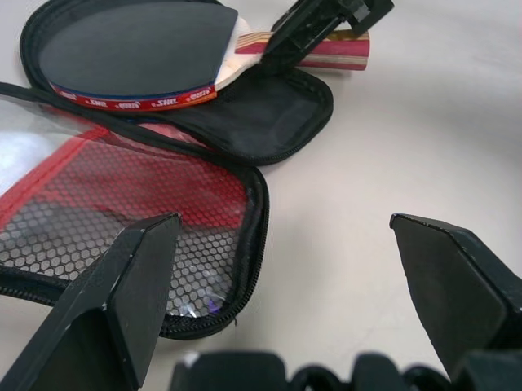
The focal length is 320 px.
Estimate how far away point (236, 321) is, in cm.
14.6
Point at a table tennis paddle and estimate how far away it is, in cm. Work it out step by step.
Location: (161, 54)
Edge pixels: (39, 61), (261, 52)
Apparent size = sqrt((261 - 39)^2 + (61 - 52)^2) = 222 px
Physical size ≈ 16.2 cm
Depth = focal length * physical size / apparent size = 320 * 16.2 / 222 = 23.4 cm
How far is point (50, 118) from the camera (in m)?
0.21
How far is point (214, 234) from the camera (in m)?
0.16
